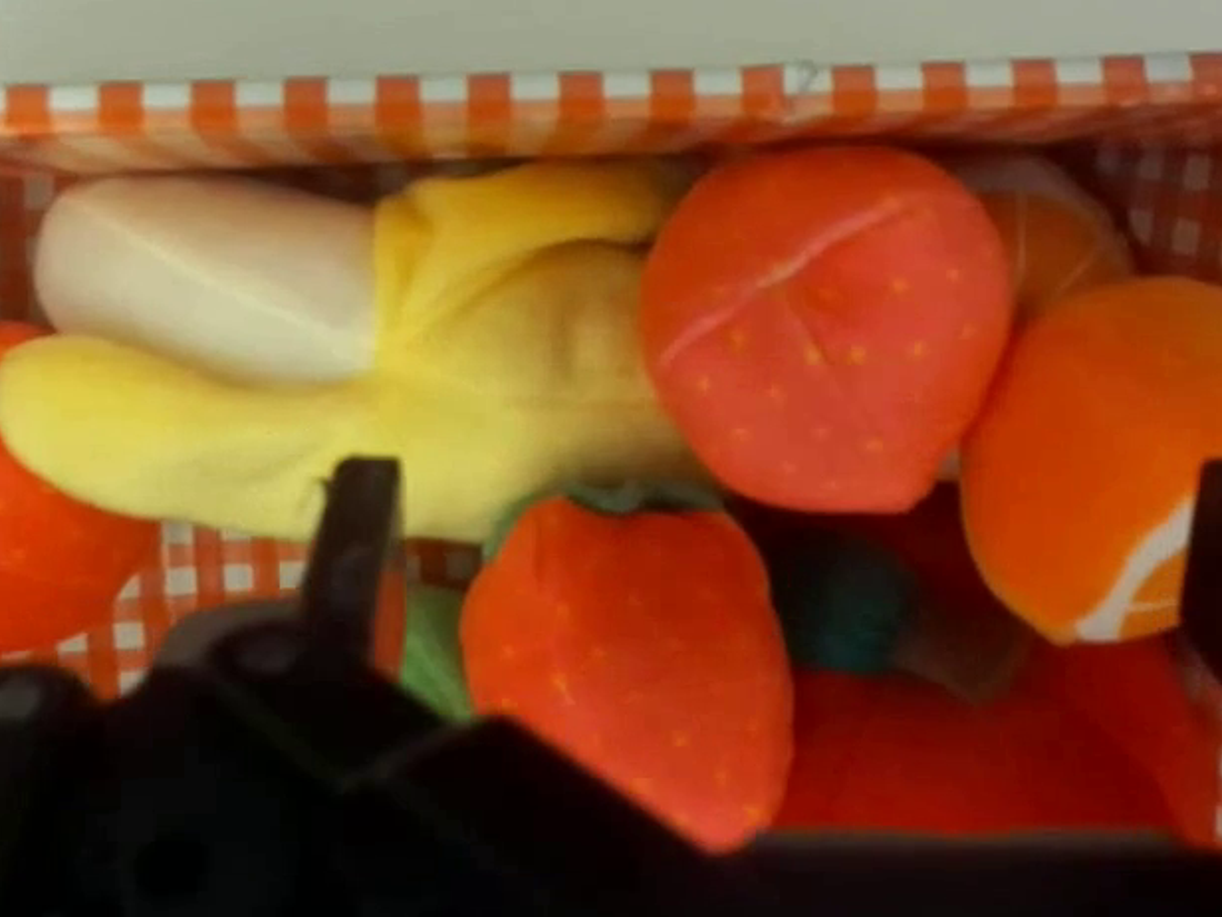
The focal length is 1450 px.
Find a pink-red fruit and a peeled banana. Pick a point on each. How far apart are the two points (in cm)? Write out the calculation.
Pink-red fruit: pixel (828, 328), depth ≈ 19.0 cm
Peeled banana: pixel (266, 419), depth ≈ 21.4 cm
Difference across the image ≈ 7.8 cm
Depth difference = 21.4 − 19.0 = 2.4 cm
Straight-line distance = √(difference across the image² + depth difference²) = √(7.8² + 2.4²) = 8.2 cm
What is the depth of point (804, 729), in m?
0.222
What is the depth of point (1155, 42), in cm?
27.2
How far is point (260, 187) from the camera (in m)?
0.220
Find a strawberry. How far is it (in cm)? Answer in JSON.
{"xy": [631, 667], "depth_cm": 20.0}
